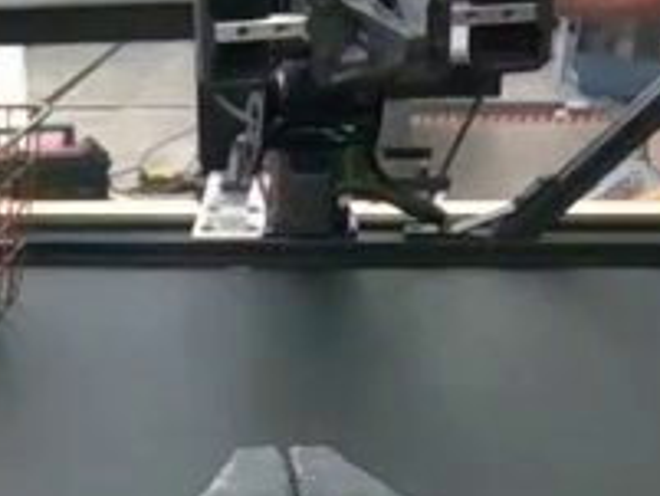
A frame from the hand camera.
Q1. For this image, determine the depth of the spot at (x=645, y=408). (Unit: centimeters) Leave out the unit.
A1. 52.0

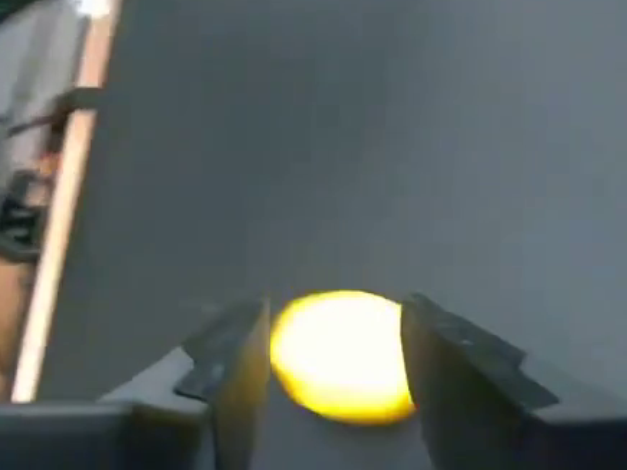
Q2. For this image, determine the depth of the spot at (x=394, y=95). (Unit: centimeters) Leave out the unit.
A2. 30.3

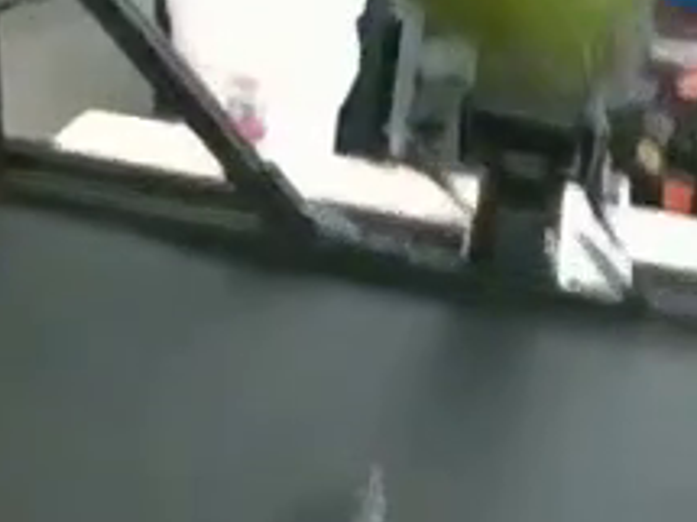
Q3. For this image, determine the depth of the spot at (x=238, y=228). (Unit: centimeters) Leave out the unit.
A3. 71.8

